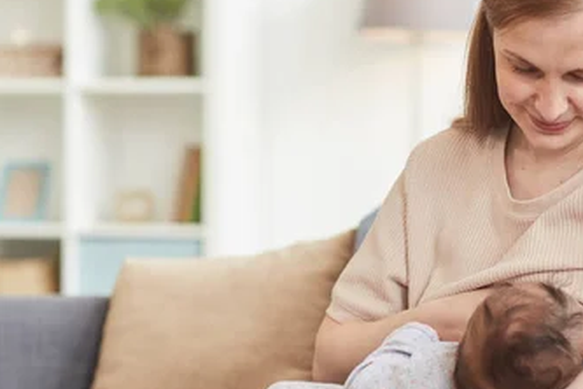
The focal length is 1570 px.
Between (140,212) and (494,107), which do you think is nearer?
(494,107)

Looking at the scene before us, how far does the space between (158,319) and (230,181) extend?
7.06 feet

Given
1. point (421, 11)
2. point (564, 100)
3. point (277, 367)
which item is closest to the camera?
point (564, 100)

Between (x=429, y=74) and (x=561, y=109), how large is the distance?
3.11m

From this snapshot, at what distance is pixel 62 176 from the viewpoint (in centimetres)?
493

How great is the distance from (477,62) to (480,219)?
213 mm

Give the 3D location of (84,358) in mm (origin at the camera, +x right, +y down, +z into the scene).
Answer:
(-346, 275, 2665)

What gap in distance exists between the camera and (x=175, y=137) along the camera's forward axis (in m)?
4.91

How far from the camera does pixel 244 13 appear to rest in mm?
4862

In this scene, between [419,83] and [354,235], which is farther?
[419,83]

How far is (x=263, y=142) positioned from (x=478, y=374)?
3389mm

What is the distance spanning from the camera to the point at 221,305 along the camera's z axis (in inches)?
101

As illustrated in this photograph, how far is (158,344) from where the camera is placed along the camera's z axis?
8.38ft

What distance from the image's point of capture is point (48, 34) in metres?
4.99

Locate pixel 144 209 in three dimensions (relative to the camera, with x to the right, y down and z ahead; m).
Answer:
(-0.45, 0.05, 4.85)

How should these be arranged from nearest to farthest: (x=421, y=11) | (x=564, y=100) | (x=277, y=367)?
(x=564, y=100)
(x=277, y=367)
(x=421, y=11)

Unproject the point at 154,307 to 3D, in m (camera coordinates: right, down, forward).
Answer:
(-0.22, 0.19, 2.60)

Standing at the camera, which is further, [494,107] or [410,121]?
[410,121]

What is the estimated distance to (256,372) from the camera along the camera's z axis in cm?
247

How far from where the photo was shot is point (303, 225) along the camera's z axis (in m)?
4.97

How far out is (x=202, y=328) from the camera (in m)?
2.55

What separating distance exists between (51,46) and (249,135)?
67cm

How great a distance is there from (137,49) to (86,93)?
204 mm
